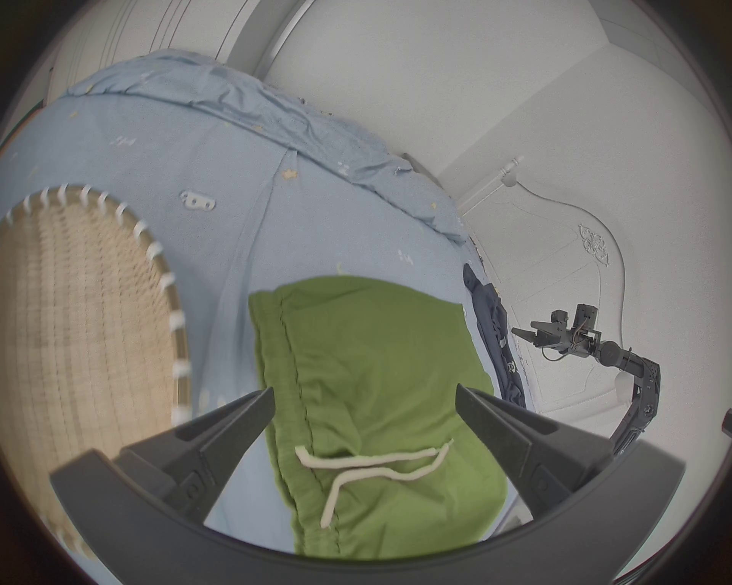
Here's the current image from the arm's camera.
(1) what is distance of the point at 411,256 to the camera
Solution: 18.6in
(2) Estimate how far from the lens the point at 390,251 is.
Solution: 16.6in
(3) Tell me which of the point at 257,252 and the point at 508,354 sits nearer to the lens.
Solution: The point at 257,252
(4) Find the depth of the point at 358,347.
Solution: 8.9in
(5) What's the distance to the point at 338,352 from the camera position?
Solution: 8.1in
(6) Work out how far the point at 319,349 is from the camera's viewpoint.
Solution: 7.6in
